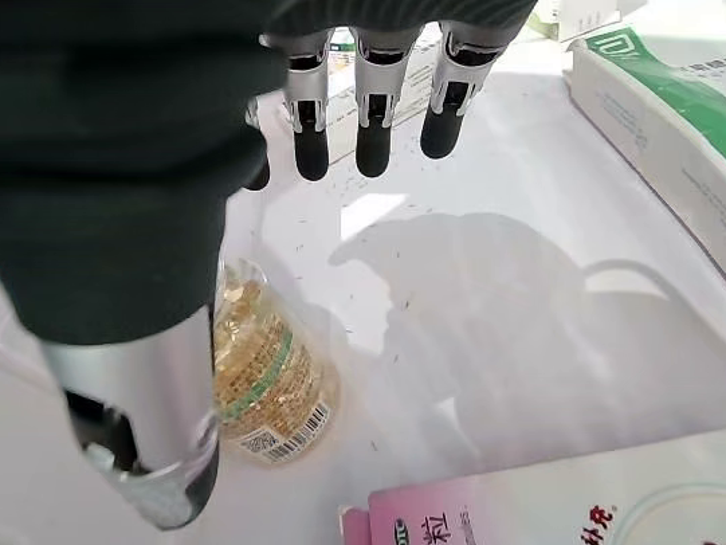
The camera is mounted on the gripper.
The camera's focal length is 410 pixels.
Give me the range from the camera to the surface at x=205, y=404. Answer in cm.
7.3 centimetres from the camera.
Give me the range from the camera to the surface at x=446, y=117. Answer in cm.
14.6 centimetres from the camera.
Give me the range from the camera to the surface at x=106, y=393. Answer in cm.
6.0 centimetres from the camera.
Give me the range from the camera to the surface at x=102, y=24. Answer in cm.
3.9 centimetres from the camera.
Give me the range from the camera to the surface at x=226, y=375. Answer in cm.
12.7 centimetres from the camera.
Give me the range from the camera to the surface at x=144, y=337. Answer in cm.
5.8 centimetres from the camera.
